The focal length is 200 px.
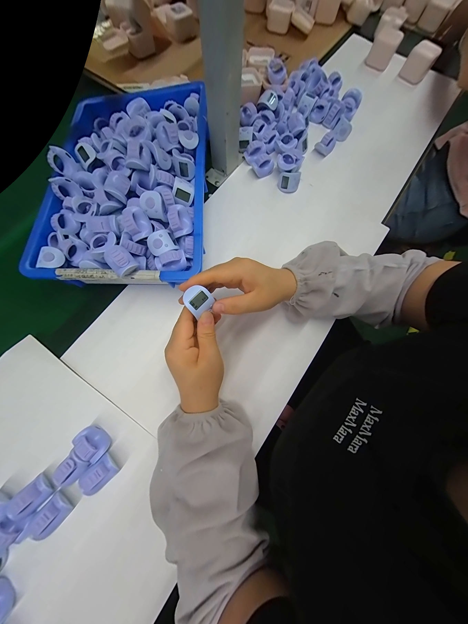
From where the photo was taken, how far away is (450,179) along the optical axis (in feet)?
1.67

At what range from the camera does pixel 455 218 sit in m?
0.53

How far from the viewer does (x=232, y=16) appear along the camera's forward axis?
0.22 metres

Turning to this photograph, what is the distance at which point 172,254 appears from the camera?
267mm

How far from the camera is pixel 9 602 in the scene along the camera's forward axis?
0.722ft

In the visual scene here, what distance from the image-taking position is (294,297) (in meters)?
0.26

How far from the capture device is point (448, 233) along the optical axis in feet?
1.85

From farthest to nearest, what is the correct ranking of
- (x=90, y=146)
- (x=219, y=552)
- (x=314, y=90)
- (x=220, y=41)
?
1. (x=314, y=90)
2. (x=90, y=146)
3. (x=220, y=41)
4. (x=219, y=552)

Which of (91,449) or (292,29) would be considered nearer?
(91,449)

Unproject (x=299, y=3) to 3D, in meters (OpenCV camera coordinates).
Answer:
(0.165, -0.775, 0.497)

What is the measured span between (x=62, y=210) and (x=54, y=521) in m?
0.41

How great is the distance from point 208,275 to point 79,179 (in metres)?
0.29

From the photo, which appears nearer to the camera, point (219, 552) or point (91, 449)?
point (219, 552)

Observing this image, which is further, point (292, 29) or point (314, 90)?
point (292, 29)

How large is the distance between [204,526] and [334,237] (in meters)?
0.98

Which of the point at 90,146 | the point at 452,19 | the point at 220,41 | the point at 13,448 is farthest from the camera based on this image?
the point at 452,19

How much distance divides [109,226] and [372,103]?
2.612 ft

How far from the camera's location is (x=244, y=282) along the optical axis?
0.23m

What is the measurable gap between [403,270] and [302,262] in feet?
0.45

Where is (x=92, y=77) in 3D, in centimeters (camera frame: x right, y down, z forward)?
(-32.2, -53.5, 45.0)

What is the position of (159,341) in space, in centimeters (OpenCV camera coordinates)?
(-14.6, 5.7, 38.5)

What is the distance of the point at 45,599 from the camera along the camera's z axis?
24.0 centimetres

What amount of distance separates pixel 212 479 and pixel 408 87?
0.91 meters
